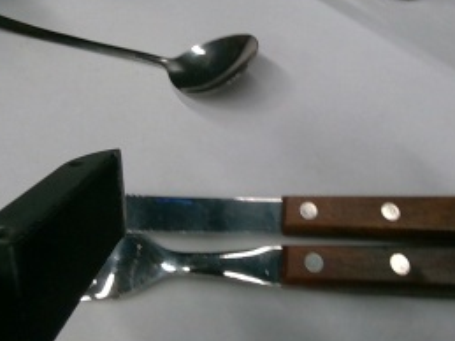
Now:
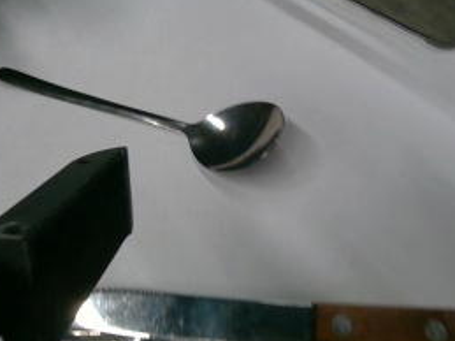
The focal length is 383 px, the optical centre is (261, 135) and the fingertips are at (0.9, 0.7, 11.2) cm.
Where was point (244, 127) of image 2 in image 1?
[220, 55]
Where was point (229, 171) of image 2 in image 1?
[204, 91]
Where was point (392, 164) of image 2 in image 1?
[356, 90]
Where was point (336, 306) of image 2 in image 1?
[303, 197]
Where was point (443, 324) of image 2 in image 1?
[397, 206]
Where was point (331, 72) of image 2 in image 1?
[301, 17]
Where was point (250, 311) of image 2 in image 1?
[225, 207]
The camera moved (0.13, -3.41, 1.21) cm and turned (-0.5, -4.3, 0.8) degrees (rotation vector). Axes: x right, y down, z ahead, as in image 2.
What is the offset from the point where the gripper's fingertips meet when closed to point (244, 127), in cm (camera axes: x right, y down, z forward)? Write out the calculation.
Same point in image 1: (220, 55)
Lens distortion: small
With the camera's turn undone = (220, 55) rotated by (0.5, 4.3, -0.8) degrees = (248, 52)
Disparity in y = 52 − 127 = -75 px
Pixels from centre = 52 − 135 = -83 px
Depth = (focal length × move down − pixels from centre × move ahead) / disparity = (383 × (-3.41) − (-83) × 1.21) / (-75) = (-1306.03 − (-100.43)) / (-75) = -1205.6 / (-75) = 16.1 cm
Right of the camera = (x − centre x) × depth / focal length = (244 − 261) × 16.1 / 383 = -0.7 cm
Down from the camera = (y − centre y) × depth / focal length = (127 − 135) × 16.1 / 383 = -0.3 cm
From the fingertips = (right, down, depth) − fingertips = (-0.7, -0.3, 16.1) − (0.9, 0.7, 11.2) = (-1.6, -1.0, 4.9) cm
Between the fingers? no
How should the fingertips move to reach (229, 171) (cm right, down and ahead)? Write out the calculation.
Same point in image 1: (204, 91)
Lens distortion: small
With the camera's turn undone = (204, 91) rotated by (0.5, 4.3, -0.8) degrees = (232, 89)
Disparity in y = 89 − 171 = -82 px
Pixels from centre = 89 − 135 = -46 px
Depth = (focal length × move down − pixels from centre × move ahead) / disparity = (383 × (-3.41) − (-46) × 1.21) / (-82) = (-1306.03 − (-55.66)) / (-82) = -1250.37 / (-82) = 15.2 cm
Right of the camera = (x − centre x) × depth / focal length = (229 − 261) × 15.2 / 383 = -1.3 cm
Down from the camera = (y − centre y) × depth / focal length = (171 − 135) × 15.2 / 383 = 1.4 cm
From the fingertips = (right, down, depth) − fingertips = (-1.3, 1.4, 15.2) − (0.9, 0.7, 11.2) = (-2.2, 0.7, 4.0) cm
Between the fingers? no
